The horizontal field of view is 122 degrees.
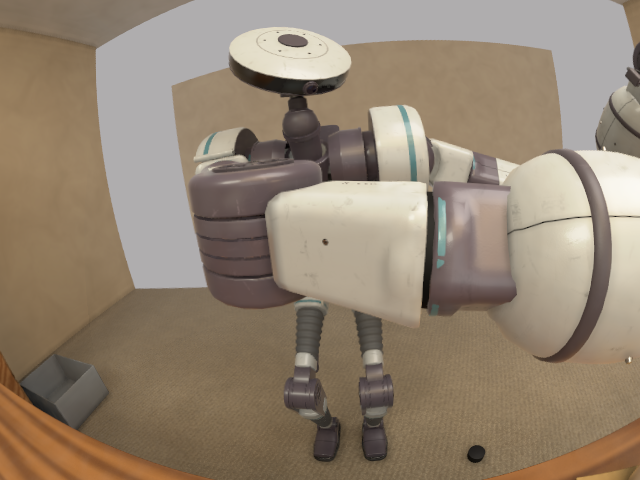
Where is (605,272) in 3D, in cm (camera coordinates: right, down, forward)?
(12.8, 1.5, 9.1)

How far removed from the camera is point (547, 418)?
879 millimetres

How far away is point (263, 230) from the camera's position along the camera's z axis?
0.207 m

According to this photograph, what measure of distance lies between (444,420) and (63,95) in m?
3.804

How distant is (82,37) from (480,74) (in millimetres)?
5486

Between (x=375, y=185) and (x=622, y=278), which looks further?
(x=375, y=185)

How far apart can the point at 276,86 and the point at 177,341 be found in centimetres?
201.1

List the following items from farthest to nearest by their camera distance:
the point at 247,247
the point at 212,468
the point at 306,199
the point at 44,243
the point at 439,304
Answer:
the point at 44,243 → the point at 212,468 → the point at 247,247 → the point at 306,199 → the point at 439,304

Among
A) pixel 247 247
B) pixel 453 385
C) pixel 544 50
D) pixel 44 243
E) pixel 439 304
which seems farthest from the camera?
pixel 544 50

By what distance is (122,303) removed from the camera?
2.619 m

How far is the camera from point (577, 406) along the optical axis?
85.9 cm

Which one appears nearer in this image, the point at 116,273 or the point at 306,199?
the point at 306,199

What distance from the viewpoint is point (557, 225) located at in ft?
0.362

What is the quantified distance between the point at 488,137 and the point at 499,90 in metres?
0.866

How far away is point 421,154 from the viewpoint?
0.515 meters

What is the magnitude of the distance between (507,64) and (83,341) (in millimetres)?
6716

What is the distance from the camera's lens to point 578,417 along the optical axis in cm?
80.4

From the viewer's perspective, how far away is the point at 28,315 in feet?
5.071

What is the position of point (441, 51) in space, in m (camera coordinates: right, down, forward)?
(1.953, -3.030, 3.894)

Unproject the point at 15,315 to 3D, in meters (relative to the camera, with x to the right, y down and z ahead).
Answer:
(-2.366, 0.587, 1.415)

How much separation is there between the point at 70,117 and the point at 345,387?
10.739 ft

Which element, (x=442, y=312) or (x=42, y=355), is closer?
(x=442, y=312)

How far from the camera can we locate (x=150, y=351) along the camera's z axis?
1803 mm
